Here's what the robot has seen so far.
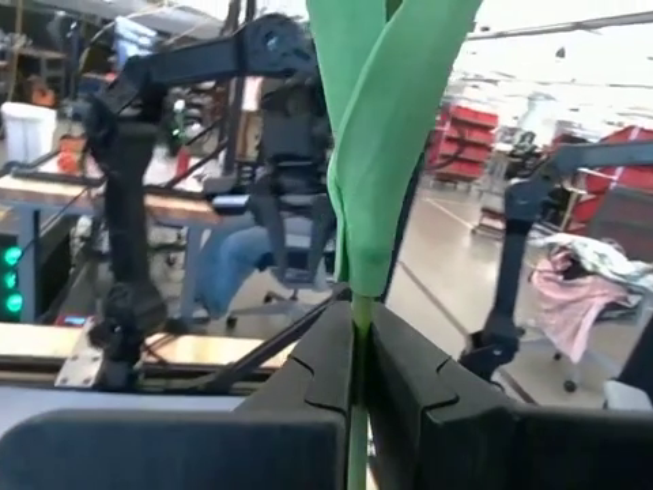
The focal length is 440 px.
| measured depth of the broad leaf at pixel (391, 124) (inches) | 3.5 |
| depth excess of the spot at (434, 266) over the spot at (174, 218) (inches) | 98.6 |
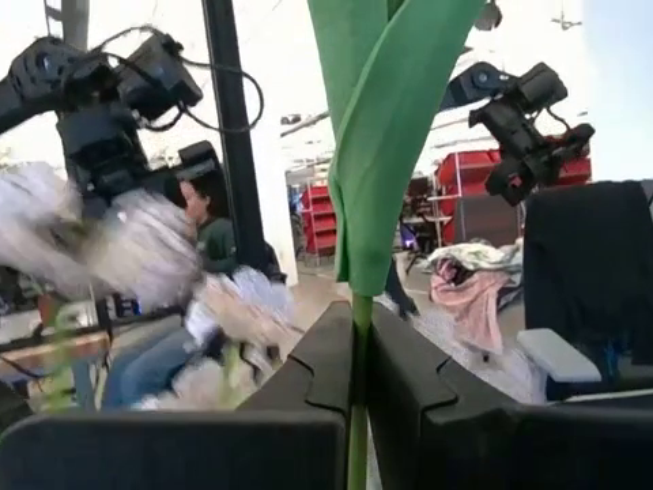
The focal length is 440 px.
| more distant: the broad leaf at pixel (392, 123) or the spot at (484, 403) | broad leaf at pixel (392, 123) |
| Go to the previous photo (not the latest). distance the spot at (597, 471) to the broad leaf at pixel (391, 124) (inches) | 2.7 |
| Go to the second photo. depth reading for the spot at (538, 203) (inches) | 50.0 |
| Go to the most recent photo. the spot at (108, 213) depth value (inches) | 15.5 |
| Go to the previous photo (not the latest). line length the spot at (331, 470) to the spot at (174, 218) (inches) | 66.2 |
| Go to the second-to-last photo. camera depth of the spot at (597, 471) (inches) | 1.4 |
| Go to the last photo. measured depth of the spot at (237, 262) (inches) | 24.5 |
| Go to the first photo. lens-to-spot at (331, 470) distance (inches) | 1.4 |
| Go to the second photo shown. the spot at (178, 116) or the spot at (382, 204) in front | spot at (382, 204) |
